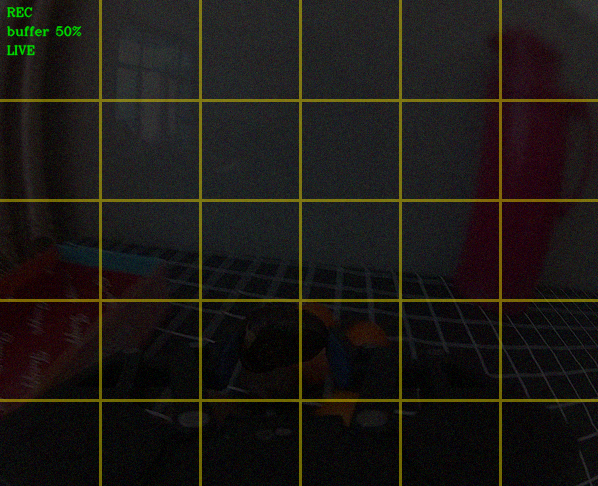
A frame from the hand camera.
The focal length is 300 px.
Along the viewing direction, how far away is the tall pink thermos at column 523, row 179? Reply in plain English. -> Its depth is about 11.5 inches.
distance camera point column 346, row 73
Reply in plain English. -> Around 15.1 inches.
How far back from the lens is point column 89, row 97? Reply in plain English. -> Estimated at 17.1 inches.
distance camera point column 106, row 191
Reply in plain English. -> Point column 106, row 191 sits about 19.4 inches away.
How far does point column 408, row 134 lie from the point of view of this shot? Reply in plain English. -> 15.8 inches from the camera.
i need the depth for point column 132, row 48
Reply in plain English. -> Depth: 15.7 inches.
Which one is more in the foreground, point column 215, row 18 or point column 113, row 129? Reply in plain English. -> Point column 215, row 18 is closer.
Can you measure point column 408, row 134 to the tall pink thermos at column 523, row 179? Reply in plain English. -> My estimate is 7.0 inches.
